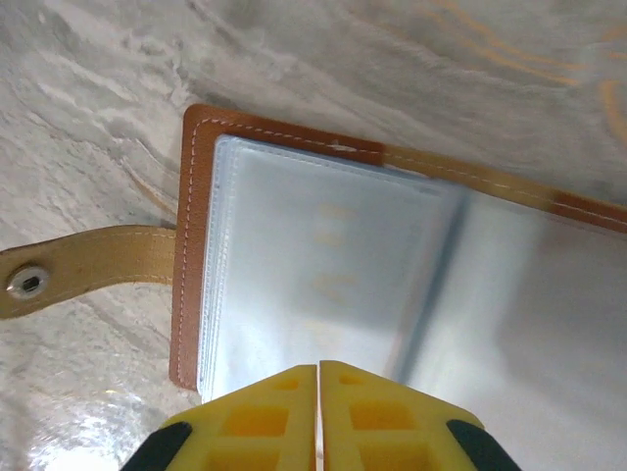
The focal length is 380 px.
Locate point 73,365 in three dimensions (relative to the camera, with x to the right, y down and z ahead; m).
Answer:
(-0.102, 0.055, 0.161)

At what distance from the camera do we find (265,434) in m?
0.073

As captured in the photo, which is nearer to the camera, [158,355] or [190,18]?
[190,18]

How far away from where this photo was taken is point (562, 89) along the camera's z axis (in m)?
0.092

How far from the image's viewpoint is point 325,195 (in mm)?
102

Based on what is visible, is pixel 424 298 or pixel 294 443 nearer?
pixel 294 443

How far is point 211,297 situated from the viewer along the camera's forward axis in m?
0.124

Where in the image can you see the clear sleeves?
[313,255]

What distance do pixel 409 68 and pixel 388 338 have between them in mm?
73

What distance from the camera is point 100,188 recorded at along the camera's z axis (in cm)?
12.9

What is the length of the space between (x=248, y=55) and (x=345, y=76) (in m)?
0.027

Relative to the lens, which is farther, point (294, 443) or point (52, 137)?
point (52, 137)

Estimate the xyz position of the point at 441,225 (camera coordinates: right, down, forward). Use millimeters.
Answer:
(33, -3, 99)

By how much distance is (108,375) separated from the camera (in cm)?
15.8

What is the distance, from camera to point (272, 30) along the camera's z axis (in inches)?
3.99

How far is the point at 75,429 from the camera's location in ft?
0.574

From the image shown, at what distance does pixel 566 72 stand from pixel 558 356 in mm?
73

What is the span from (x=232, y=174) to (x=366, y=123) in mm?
40
